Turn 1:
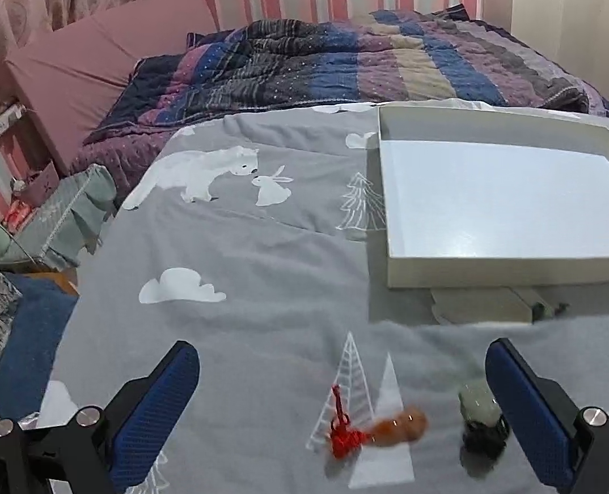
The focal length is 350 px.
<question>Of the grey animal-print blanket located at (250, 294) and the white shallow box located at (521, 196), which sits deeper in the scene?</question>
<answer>The white shallow box, it's more distant.</answer>
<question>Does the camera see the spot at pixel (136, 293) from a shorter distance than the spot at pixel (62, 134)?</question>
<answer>Yes</answer>
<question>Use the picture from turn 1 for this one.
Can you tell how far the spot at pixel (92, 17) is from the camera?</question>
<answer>Roughly 1211 millimetres.</answer>
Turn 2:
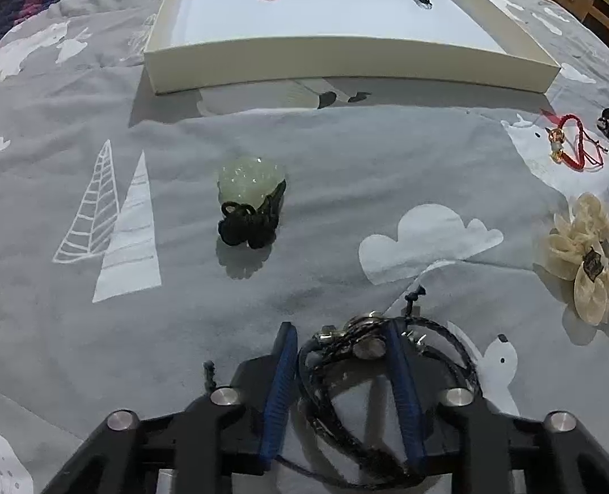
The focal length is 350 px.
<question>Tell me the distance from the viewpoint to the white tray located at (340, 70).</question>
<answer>Maybe 214 millimetres.</answer>
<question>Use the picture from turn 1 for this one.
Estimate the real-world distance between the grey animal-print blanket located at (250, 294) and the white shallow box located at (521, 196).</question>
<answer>approx 270 millimetres</answer>
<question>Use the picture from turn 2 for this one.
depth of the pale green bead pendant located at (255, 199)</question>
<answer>Roughly 159 millimetres from the viewpoint.</answer>
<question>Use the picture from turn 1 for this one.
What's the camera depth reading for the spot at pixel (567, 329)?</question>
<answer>195 millimetres.</answer>
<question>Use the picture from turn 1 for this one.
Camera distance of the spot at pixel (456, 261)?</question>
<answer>Close to 216 millimetres.</answer>
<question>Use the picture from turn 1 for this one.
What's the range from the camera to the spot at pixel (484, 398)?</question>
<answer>The camera is 175 millimetres from the spot at pixel (484, 398).</answer>
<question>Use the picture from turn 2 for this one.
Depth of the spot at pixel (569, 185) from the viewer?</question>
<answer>Around 193 millimetres.</answer>
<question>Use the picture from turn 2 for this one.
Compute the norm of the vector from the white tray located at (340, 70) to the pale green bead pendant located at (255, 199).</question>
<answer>About 120 millimetres.</answer>
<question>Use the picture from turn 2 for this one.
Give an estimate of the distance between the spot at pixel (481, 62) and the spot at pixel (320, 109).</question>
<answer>The distance is about 136 millimetres.</answer>
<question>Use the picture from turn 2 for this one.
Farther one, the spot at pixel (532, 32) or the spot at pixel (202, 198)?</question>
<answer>My answer is the spot at pixel (532, 32).</answer>
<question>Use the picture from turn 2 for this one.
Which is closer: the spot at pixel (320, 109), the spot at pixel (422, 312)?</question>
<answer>The spot at pixel (422, 312) sits closer.</answer>
